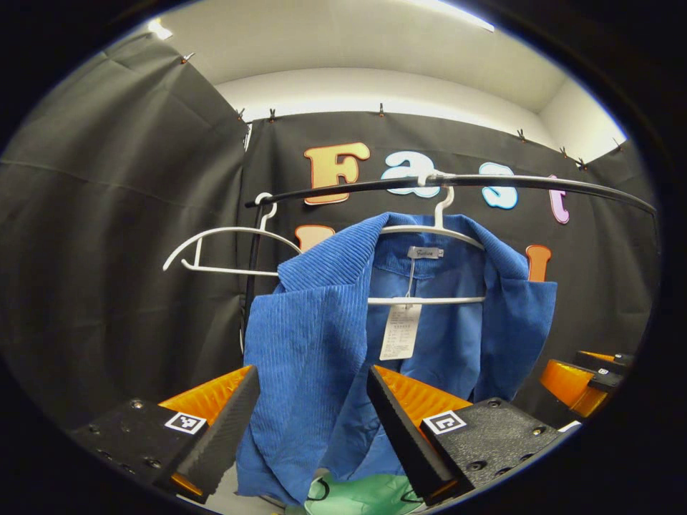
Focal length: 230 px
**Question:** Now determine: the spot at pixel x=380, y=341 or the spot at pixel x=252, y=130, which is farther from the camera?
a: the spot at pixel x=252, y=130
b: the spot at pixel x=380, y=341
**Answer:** a: the spot at pixel x=252, y=130

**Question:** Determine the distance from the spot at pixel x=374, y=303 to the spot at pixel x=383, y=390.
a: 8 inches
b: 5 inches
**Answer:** b: 5 inches

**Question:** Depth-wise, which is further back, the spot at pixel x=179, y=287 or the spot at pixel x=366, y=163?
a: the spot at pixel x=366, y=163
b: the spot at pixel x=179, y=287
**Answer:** a: the spot at pixel x=366, y=163

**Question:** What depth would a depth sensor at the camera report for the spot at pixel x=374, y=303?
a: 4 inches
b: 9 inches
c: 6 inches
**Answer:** b: 9 inches

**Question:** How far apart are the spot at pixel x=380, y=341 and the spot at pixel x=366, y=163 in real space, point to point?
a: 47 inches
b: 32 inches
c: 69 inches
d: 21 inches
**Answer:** b: 32 inches

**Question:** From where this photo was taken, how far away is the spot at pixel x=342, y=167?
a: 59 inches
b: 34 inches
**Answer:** b: 34 inches

